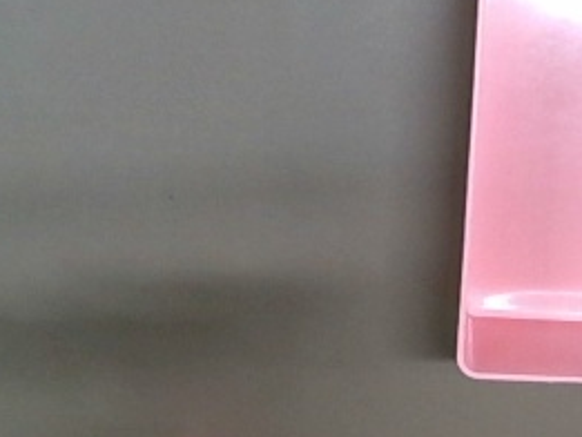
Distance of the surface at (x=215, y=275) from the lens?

0.684 metres

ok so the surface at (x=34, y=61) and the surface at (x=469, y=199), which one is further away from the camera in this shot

the surface at (x=34, y=61)

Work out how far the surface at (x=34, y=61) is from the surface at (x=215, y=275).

0.210 metres

